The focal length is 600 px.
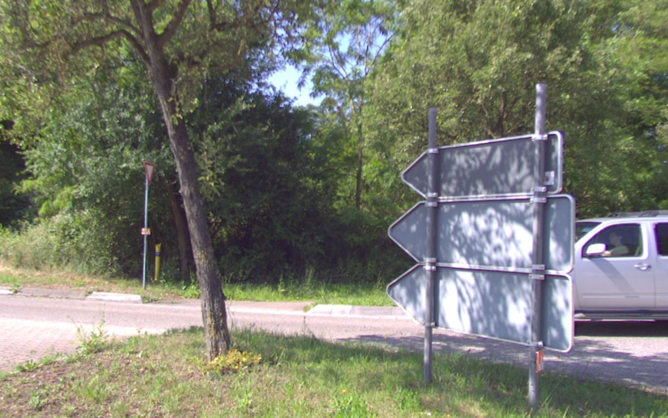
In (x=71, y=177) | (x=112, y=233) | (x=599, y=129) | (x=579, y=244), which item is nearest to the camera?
(x=579, y=244)

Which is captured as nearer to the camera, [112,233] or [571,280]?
[571,280]

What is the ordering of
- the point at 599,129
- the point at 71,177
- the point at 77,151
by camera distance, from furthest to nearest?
the point at 77,151, the point at 71,177, the point at 599,129

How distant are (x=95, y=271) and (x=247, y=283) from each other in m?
4.48

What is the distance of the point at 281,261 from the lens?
57.5 ft

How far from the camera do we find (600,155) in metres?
12.1

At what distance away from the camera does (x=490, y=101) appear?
12.5 meters

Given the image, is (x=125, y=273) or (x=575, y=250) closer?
(x=575, y=250)

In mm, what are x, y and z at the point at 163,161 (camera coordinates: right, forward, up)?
(-4272, 14823, 1148)

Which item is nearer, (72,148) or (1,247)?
(72,148)

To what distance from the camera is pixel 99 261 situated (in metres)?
17.8

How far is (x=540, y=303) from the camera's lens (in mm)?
4162

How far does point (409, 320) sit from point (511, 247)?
261 inches

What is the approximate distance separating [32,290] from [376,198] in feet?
43.9

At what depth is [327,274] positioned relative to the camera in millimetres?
17269

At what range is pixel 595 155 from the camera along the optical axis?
12120mm

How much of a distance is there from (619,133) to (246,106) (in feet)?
30.3

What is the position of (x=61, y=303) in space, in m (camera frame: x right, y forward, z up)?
(-5.64, 12.15, -1.91)

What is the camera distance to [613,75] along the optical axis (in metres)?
12.0

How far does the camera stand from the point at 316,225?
17101 millimetres

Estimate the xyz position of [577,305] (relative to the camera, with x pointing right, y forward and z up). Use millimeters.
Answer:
(1568, 3981, -608)

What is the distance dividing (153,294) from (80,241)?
18.0ft

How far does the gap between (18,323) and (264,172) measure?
8.38 meters
